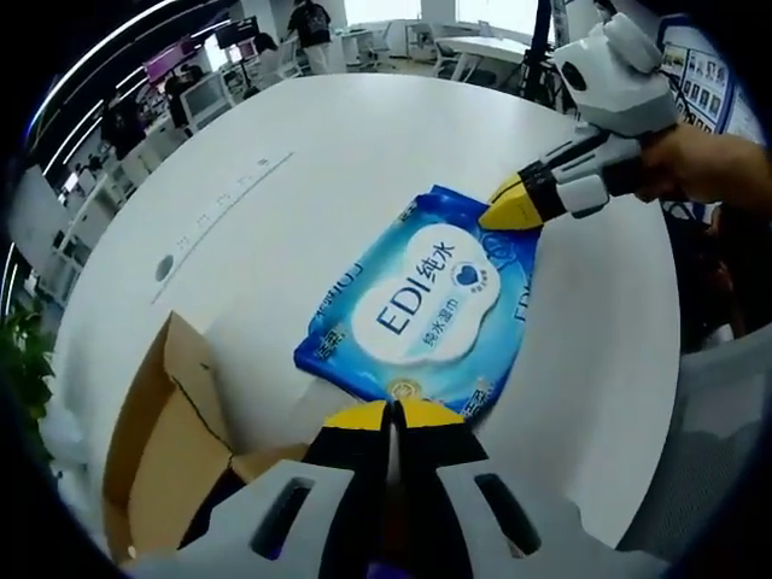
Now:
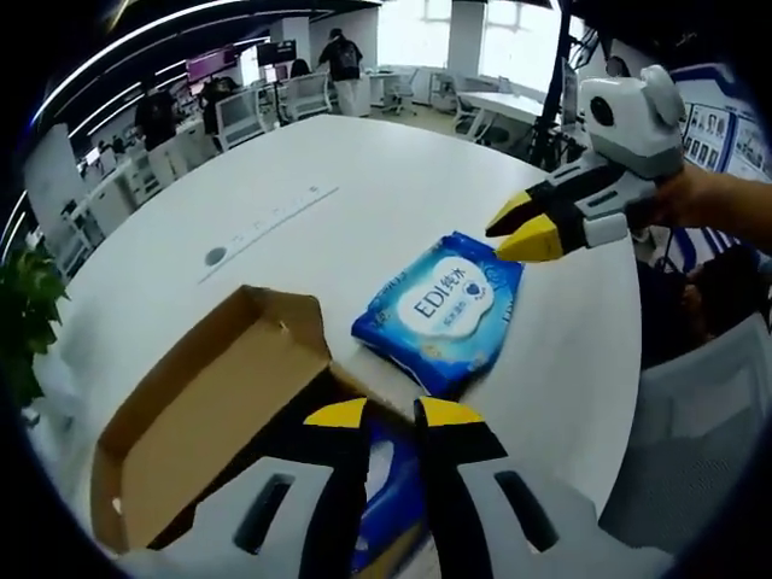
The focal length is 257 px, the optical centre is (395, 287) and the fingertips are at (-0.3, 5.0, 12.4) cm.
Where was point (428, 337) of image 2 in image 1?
[401, 366]
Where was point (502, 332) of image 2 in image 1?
[515, 340]
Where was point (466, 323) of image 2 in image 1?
[459, 336]
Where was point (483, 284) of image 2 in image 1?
[482, 264]
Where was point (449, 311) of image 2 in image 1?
[431, 319]
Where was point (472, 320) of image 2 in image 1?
[468, 328]
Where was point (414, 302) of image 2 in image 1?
[376, 310]
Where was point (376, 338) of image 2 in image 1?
[327, 374]
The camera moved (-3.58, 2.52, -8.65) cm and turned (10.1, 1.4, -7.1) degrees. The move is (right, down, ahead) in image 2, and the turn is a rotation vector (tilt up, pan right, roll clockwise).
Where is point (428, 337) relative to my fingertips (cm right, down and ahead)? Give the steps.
In image 1: (401, 366)
Lens distortion: small
Without the rotation = (401, 366) rotated by (-10.1, -1.4, 7.1) degrees = (381, 419)
Parallax in y = 419 - 337 = 82 px
Pixels from centre = 419 - 287 = 132 px
Depth = (focal length * move down - pixels from centre * move ahead) / parallax = (257 * 2.52 - 132 * (-8.65)) / 82 = (647.64 - (-1141.8)) / 82 = 1789.44 / 82 = 21.8 cm
Right of the camera = (x - centre x) * depth / focal length = (428 - 395) * 21.8 / 257 = 2.8 cm
Down from the camera = (y - centre y) * depth / focal length = (337 - 287) * 21.8 / 257 = 4.2 cm
Offset = (right, down, depth) - fingertips = (2.8, 4.2, 21.8) - (-0.3, 5.0, 12.4) = (3.1, -0.8, 9.4) cm
Would the fingertips close on that exact spot? no
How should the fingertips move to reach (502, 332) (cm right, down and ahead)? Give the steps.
In image 1: (515, 340)
Lens distortion: small
Without the rotation = (515, 340) rotated by (-10.1, -1.4, 7.1) degrees = (504, 404)
Parallax in y = 404 - 332 = 72 px
Pixels from centre = 404 - 287 = 117 px
Depth = (focal length * move down - pixels from centre * move ahead) / parallax = (257 * 2.52 - 117 * (-8.65)) / 72 = (647.64 - (-1012.05)) / 72 = 1659.69 / 72 = 23.1 cm
Right of the camera: about 10.4 cm
Down from the camera: about 4.3 cm
Offset = (right, down, depth) - fingertips = (10.4, 4.3, 23.1) - (-0.3, 5.0, 12.4) = (10.7, -0.7, 10.7) cm
Would the fingertips close on that exact spot? no
